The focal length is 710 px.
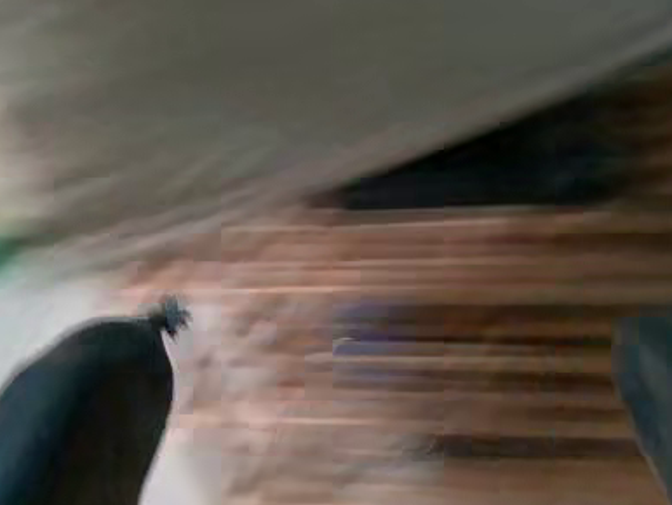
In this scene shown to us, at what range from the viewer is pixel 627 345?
0.098m

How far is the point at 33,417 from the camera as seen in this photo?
6.8cm

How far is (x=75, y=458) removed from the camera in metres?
0.070

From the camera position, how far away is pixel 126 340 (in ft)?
0.278

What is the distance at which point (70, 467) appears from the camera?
68 millimetres

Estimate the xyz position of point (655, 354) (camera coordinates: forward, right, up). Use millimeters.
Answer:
(90, 41, -13)

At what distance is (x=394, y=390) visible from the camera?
2.617ft

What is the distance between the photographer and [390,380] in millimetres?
798

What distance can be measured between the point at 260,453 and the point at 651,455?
789mm

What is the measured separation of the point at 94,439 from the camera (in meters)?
0.074

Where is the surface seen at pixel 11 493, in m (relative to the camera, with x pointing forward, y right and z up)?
(0.061, -0.028, -0.021)

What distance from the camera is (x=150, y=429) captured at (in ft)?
0.307

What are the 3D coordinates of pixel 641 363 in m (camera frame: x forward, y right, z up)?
(0.094, 0.041, -0.015)
